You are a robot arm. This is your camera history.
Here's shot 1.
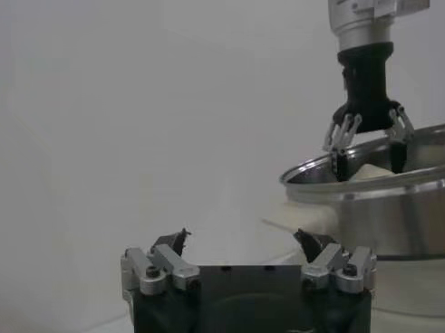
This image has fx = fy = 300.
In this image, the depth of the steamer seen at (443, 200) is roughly 8.5 in.
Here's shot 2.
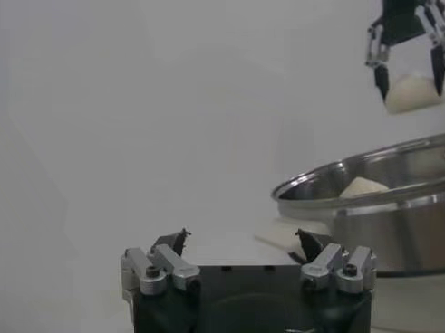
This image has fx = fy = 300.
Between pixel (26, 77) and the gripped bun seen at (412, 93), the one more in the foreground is the gripped bun seen at (412, 93).
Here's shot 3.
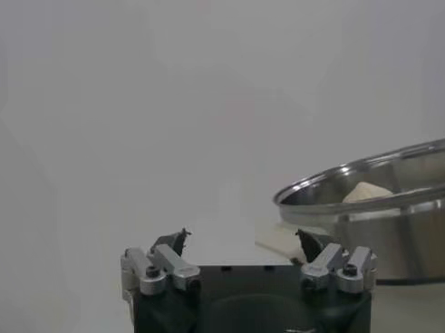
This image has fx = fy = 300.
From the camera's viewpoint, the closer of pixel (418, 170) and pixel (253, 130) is pixel (418, 170).
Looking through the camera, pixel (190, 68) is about 24.4 in away.
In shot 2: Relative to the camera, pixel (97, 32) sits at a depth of 22.5 in.
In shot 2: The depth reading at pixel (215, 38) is 25.0 in.
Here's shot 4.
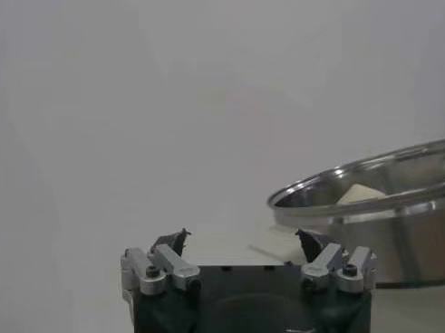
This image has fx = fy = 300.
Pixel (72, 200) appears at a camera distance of 21.8 in.
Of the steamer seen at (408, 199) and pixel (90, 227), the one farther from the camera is pixel (90, 227).
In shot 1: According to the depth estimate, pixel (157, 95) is 23.5 in from the camera.
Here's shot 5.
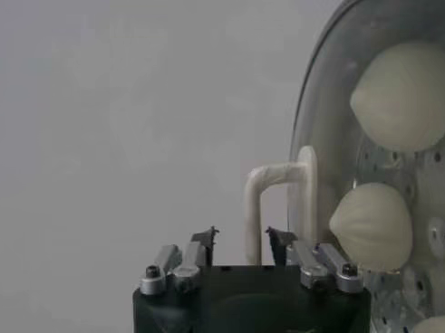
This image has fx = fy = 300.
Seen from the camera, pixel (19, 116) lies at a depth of 20.5 in.
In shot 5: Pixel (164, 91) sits 21.2 in from the camera.
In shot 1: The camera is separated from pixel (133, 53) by 23.0 in.
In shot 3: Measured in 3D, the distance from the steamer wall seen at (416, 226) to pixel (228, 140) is 17.7 in.
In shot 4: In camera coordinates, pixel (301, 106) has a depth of 26.9 in.
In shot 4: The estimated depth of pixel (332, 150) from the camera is 27.6 in.
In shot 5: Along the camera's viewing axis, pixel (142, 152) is 20.4 in out.
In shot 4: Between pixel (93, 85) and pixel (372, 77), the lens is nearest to pixel (93, 85).
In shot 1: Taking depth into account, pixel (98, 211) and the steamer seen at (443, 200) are 21.6 in apart.
